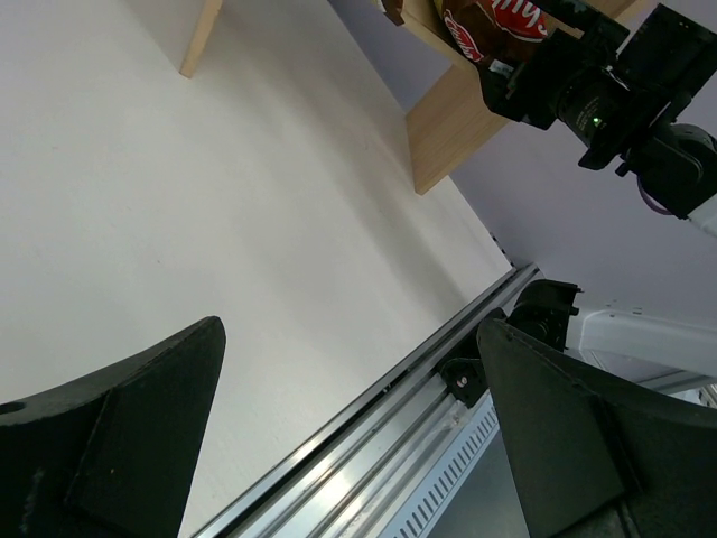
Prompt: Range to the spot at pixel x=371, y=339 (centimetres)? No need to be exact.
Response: ~51 cm

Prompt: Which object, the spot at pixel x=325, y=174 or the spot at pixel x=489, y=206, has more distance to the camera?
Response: the spot at pixel x=489, y=206

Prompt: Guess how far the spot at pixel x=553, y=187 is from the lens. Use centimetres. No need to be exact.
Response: ~78 cm

